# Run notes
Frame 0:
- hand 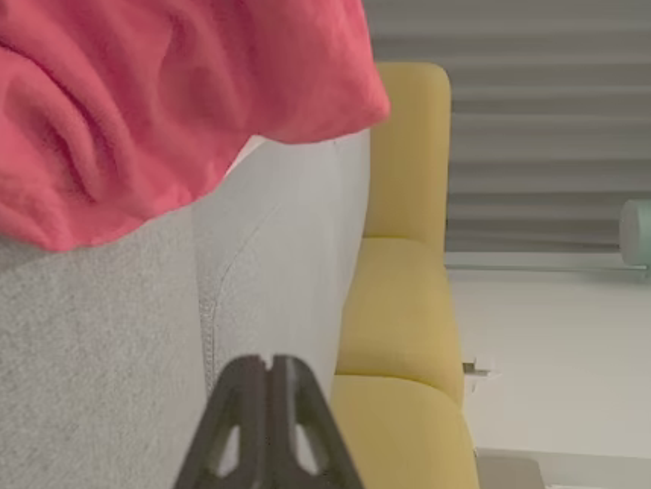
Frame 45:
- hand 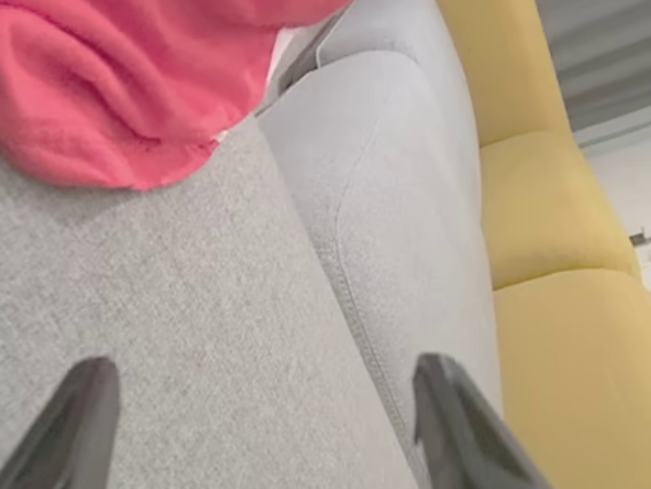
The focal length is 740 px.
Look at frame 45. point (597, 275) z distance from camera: 169 cm.
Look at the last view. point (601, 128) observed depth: 365 cm.
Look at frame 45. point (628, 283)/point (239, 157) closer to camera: Point (239, 157).
